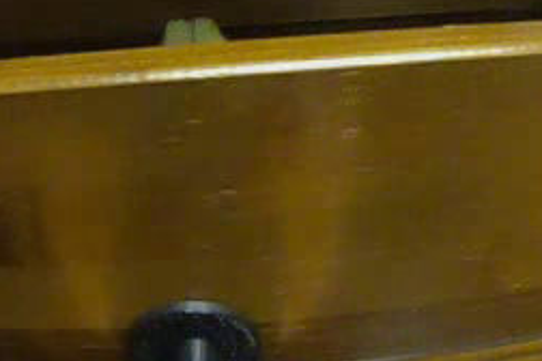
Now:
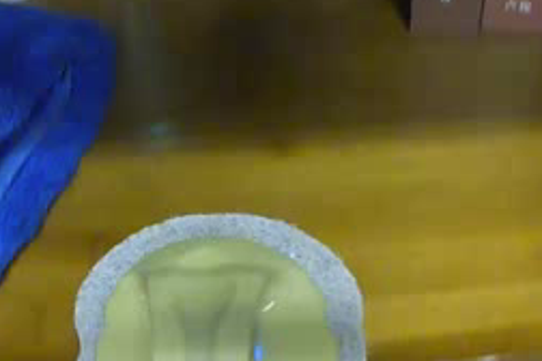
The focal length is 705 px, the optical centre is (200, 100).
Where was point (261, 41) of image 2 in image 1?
out of view
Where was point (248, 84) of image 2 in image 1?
out of view
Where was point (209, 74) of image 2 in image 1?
out of view
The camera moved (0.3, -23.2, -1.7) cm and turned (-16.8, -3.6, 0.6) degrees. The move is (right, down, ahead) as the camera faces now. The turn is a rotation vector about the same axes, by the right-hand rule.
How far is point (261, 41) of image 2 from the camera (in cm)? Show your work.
In image 1: out of view, so can't triangulate
Depth ≈ 34.4 cm
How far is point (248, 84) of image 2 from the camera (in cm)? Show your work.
In image 1: out of view, so can't triangulate
Depth ≈ 32.0 cm
